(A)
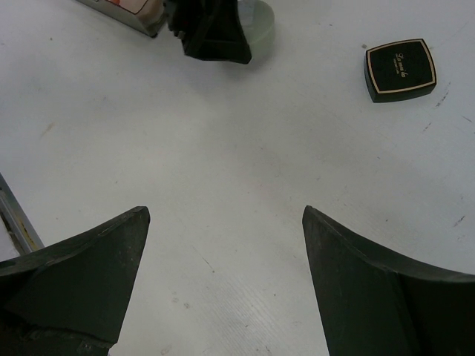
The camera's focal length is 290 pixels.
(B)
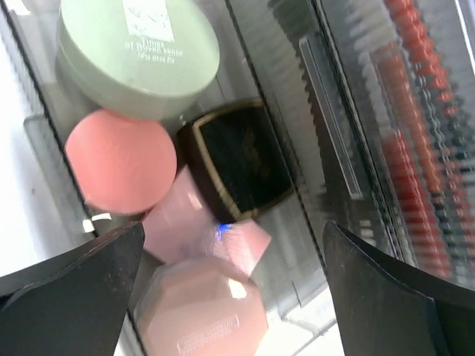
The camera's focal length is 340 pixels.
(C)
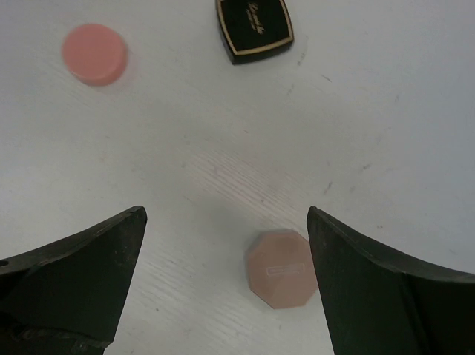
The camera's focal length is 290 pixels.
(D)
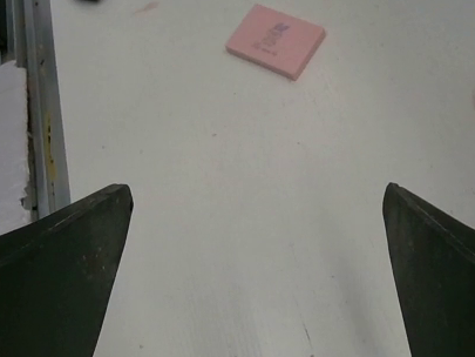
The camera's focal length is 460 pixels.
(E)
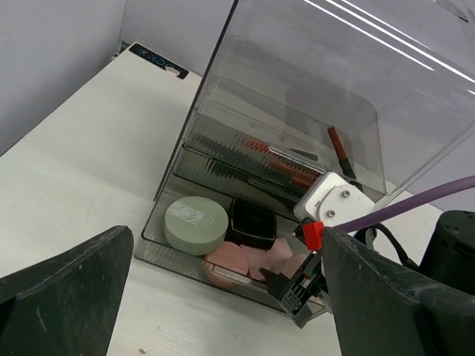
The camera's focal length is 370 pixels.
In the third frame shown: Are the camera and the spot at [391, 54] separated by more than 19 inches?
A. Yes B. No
B
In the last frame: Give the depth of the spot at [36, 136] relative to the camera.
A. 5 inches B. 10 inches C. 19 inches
C
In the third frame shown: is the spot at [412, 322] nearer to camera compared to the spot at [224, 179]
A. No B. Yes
B
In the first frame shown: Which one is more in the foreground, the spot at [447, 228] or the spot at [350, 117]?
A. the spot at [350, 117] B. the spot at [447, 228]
B
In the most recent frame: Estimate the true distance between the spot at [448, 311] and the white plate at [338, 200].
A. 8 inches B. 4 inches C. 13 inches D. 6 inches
A
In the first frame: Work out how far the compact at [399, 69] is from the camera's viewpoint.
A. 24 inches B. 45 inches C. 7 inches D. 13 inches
D
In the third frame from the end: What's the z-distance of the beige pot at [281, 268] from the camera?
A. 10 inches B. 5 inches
A
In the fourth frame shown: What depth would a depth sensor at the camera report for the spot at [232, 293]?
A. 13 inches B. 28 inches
A
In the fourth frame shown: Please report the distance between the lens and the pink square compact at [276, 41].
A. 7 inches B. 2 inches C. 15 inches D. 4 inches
C
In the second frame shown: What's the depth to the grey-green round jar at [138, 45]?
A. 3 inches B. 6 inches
B
